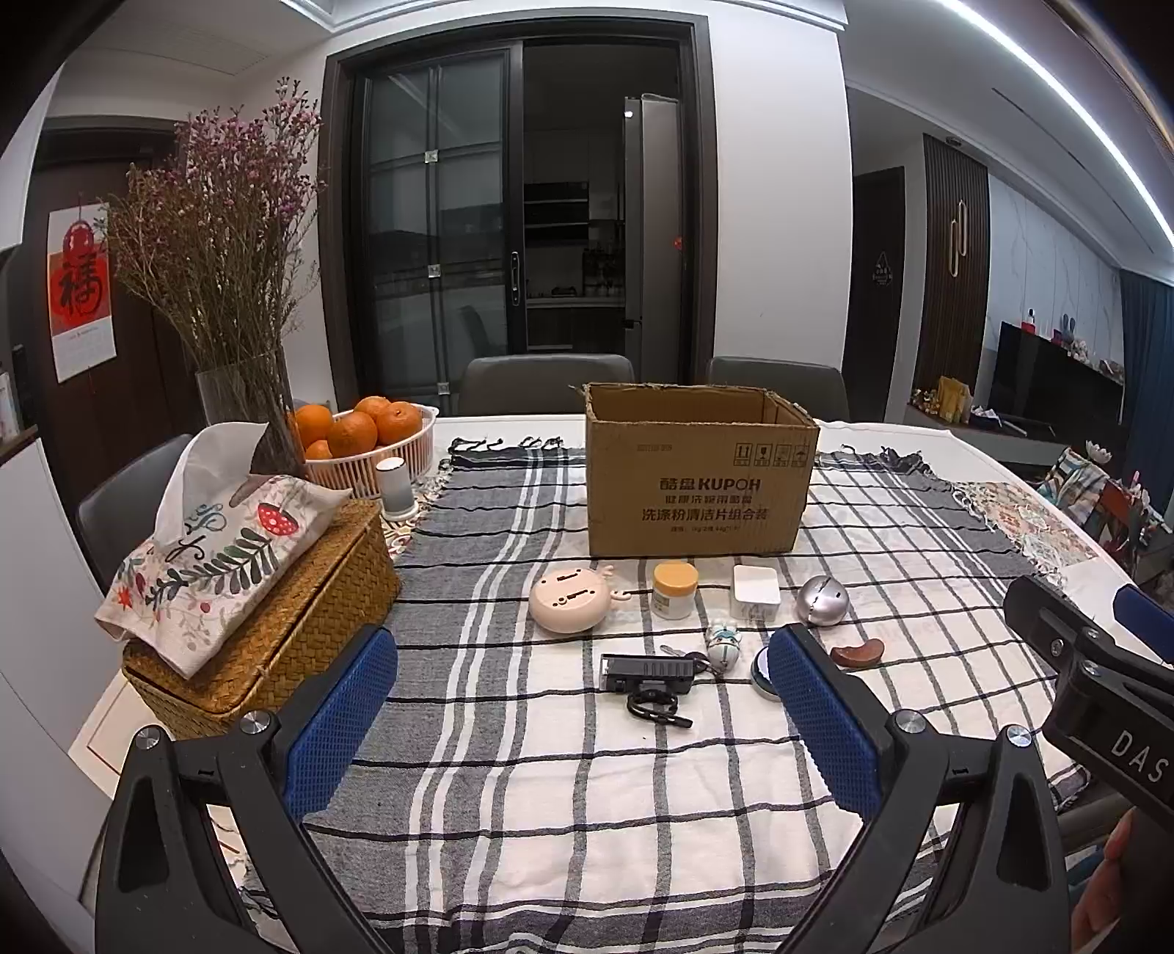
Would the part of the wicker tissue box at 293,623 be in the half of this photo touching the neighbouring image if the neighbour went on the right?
no
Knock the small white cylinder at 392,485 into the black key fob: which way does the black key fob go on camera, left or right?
right
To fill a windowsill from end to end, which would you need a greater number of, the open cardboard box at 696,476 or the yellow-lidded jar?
the yellow-lidded jar
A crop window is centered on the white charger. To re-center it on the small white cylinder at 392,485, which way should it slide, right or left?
left
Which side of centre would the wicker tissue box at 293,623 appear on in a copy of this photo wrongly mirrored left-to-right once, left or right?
right
